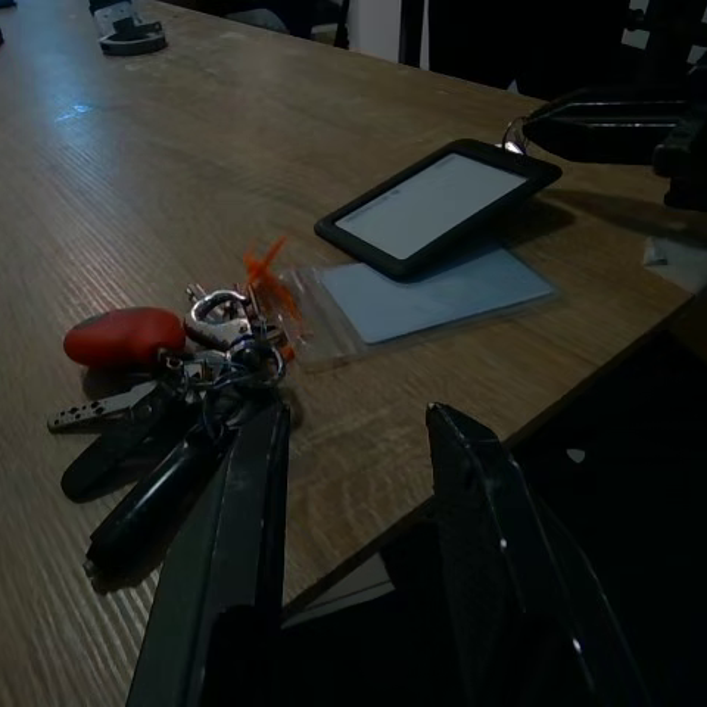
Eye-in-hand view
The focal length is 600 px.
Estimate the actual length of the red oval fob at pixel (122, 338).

Around 1.7 inches

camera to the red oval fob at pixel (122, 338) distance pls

Around 8.2 inches

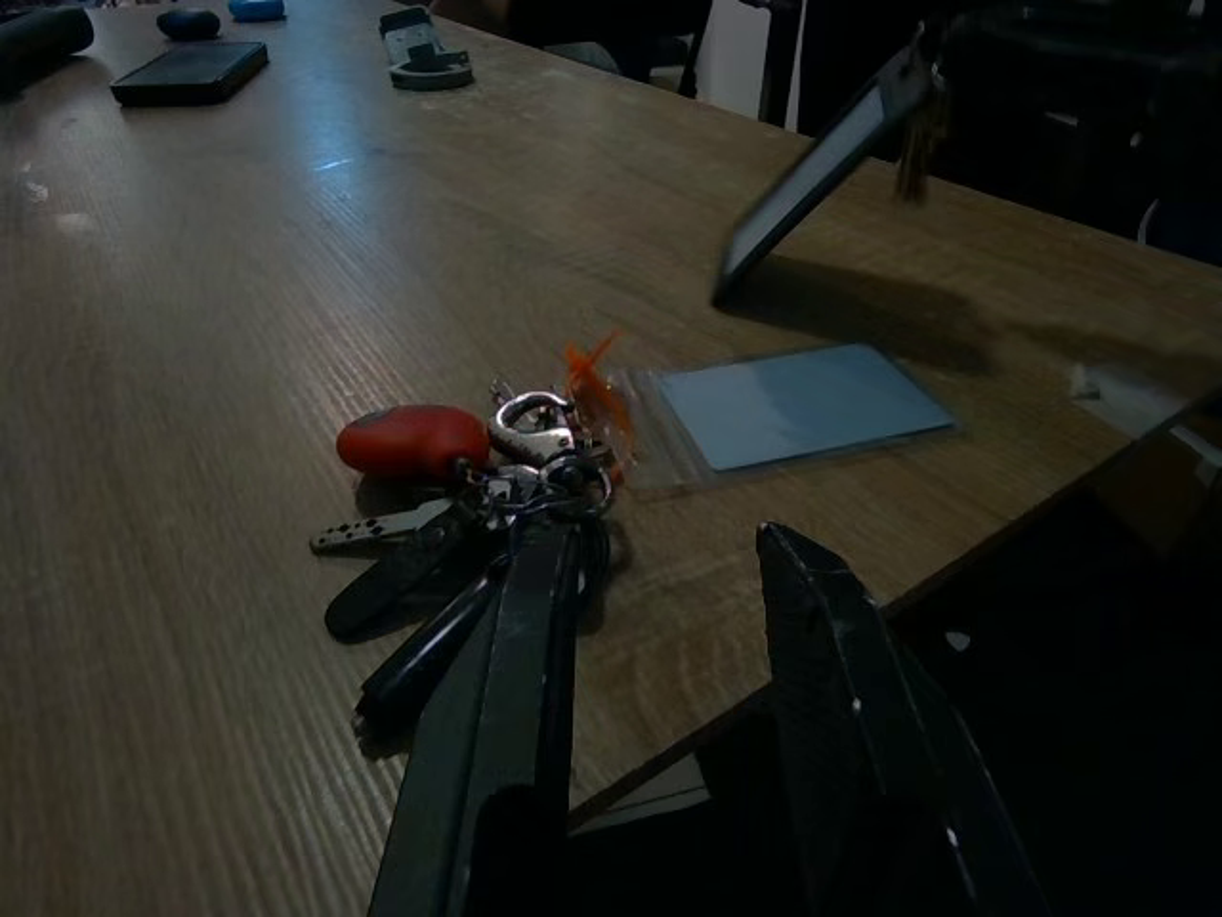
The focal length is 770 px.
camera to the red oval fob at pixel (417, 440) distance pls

Around 8.5 inches

